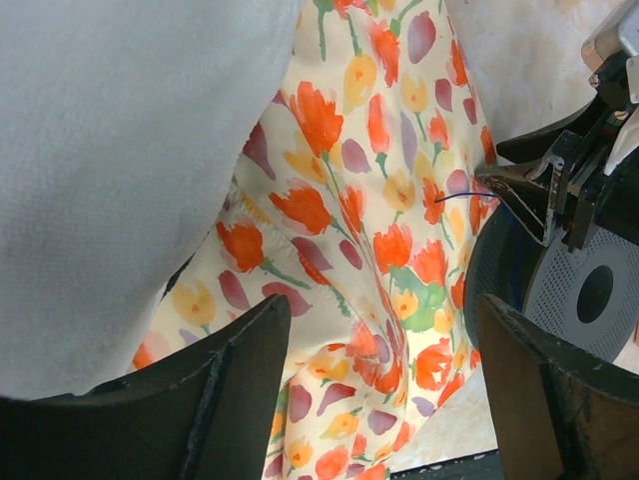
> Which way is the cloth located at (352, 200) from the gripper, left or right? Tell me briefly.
The cloth located at (352, 200) lies to the gripper's left.
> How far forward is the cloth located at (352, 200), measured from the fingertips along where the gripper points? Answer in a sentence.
The remaining forward travel before the fingers are even with the cloth located at (352, 200) is 12.3 centimetres.
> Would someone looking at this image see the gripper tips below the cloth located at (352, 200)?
Yes.
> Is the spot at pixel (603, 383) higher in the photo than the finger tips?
No.
